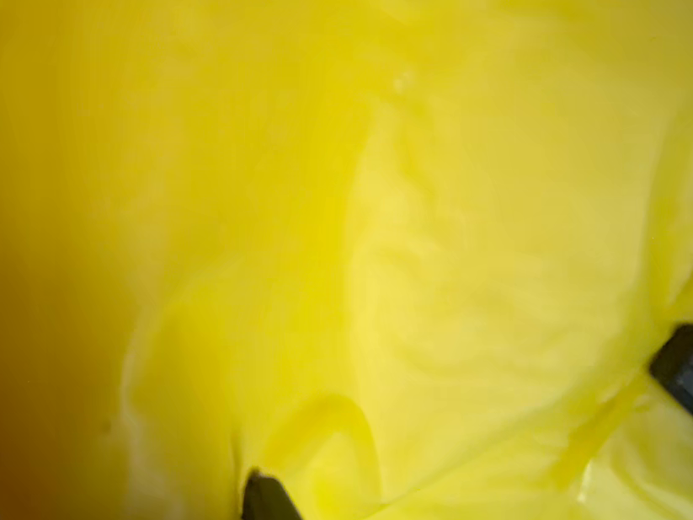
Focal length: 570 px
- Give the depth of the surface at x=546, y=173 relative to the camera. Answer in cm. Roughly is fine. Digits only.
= 14
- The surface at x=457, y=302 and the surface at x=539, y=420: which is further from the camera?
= surface at x=539, y=420
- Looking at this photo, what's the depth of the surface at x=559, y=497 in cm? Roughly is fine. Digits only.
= 18
